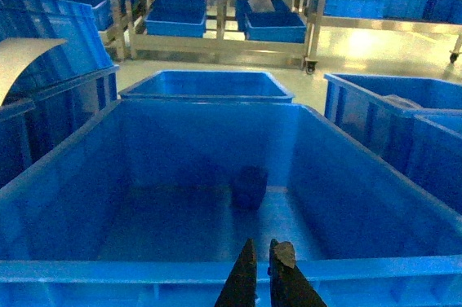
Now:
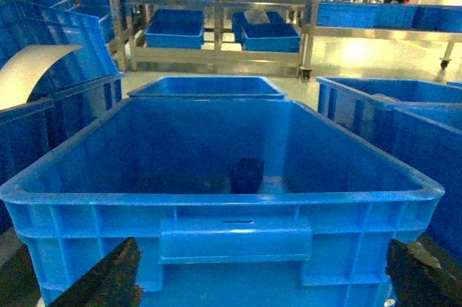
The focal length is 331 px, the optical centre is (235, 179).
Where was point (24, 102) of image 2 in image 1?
[0, 104]
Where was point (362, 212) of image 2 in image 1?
[399, 284]
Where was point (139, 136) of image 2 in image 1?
[131, 141]
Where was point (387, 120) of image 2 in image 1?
[405, 129]
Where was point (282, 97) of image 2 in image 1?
[290, 100]
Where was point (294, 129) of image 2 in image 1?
[302, 137]
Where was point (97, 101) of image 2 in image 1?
[88, 98]
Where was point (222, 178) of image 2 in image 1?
[222, 190]
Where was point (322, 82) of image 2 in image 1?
[330, 80]
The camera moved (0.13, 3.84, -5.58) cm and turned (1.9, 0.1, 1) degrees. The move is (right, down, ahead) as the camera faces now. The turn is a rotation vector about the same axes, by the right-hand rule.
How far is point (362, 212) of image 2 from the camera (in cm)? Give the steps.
Match in image 1: (399, 284)
Lens distortion: small
With the camera's turn undone = (399, 284) rotated by (-1.9, -0.1, -1) degrees = (402, 293)
Shift in y = 293 - 212 = 81 px
Pixels from centre = 293 - 179 = 114 px
Depth = (focal length * move down - pixels from centre * move ahead) / shift = (331 * 3.84 - 114 * (-5.58)) / 81 = (1271.04 - (-636.12)) / 81 = 1907.16 / 81 = 23.5 cm
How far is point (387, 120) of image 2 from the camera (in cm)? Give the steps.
Match in image 1: (405, 129)
Lens distortion: small
With the camera's turn undone = (405, 129) rotated by (-1.9, -0.1, -1) degrees = (403, 137)
Shift in y = 137 - 120 = 17 px
Pixels from centre = 137 - 179 = -42 px
Depth = (focal length * move down - pixels from centre * move ahead) / shift = (331 * 3.84 - (-42) * (-5.58)) / 17 = (1271.04 - 234.36) / 17 = 1036.68 / 17 = 61.0 cm
